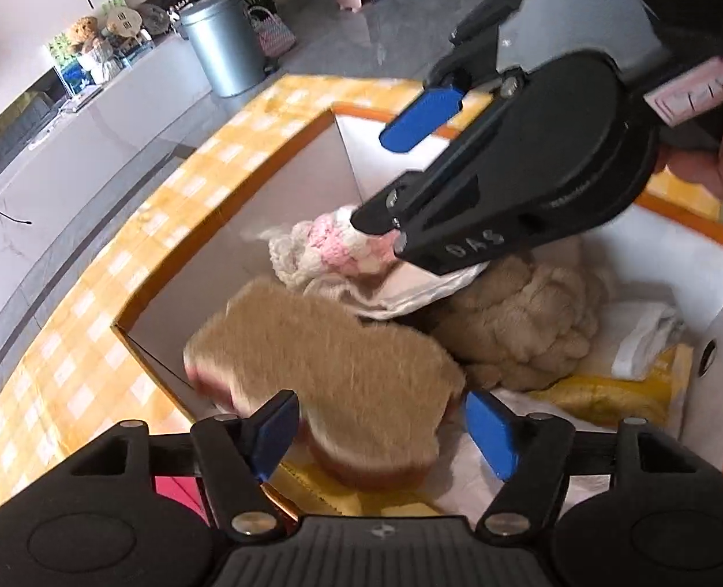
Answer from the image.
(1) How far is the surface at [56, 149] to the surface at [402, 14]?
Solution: 149.9 centimeters
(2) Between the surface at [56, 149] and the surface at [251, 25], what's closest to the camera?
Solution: the surface at [56, 149]
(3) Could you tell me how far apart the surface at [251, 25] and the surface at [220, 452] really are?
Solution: 169.6 centimeters
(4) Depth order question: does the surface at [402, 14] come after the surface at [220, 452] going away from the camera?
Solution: yes
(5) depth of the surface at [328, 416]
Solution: 14.6 centimeters
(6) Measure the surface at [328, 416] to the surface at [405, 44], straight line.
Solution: 159.3 centimeters
